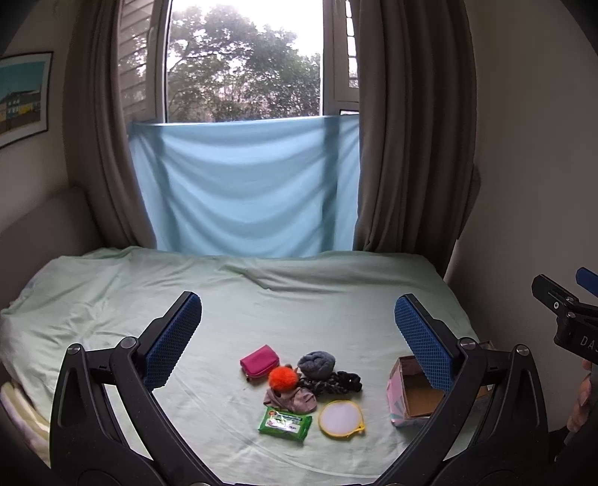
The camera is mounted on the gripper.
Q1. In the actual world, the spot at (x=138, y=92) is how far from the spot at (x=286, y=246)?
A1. Roughly 1.256 meters.

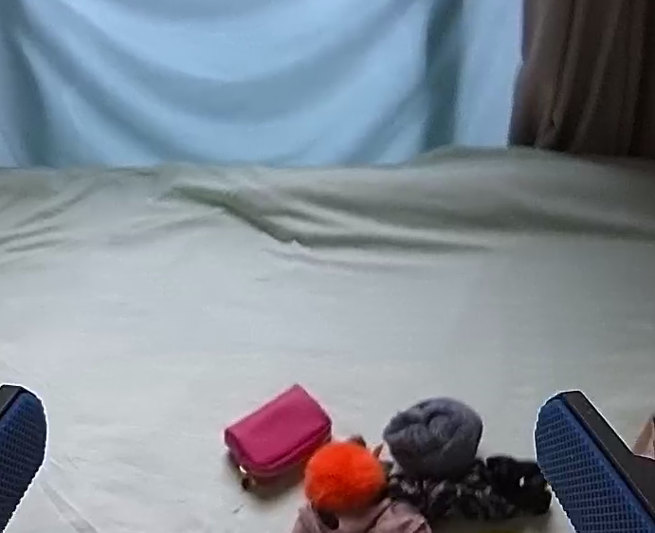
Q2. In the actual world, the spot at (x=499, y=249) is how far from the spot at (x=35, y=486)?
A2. Roughly 0.659 meters.

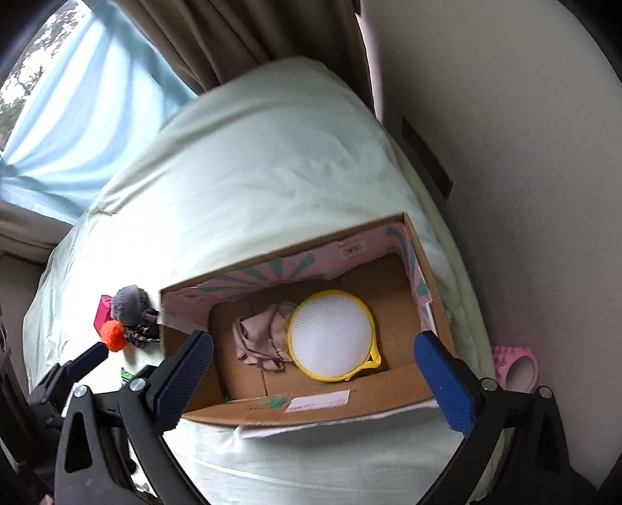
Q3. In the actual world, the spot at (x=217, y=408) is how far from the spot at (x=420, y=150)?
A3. Roughly 0.699 meters.

